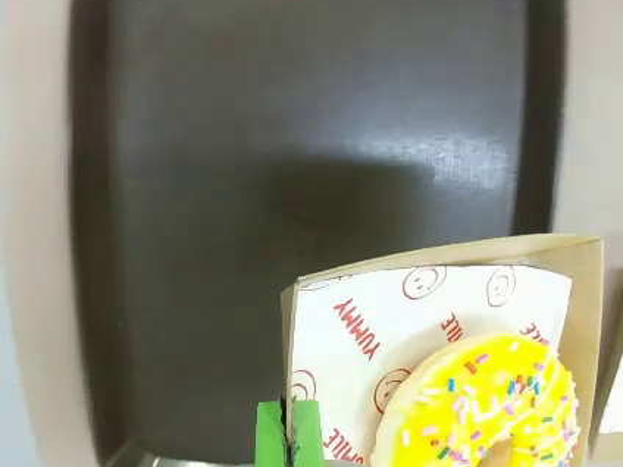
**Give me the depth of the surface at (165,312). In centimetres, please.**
33.1 centimetres

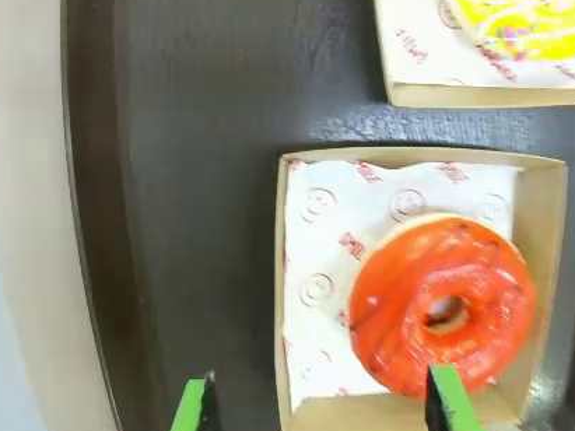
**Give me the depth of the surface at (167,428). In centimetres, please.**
27.6 centimetres

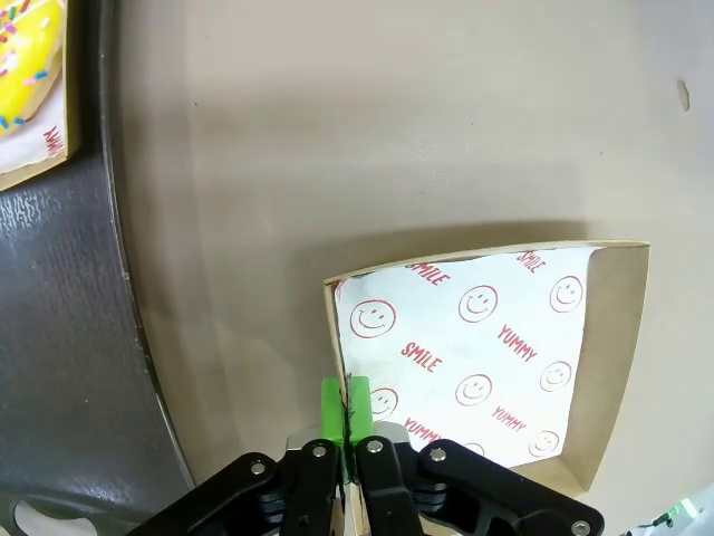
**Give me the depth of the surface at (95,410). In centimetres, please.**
16.3 centimetres

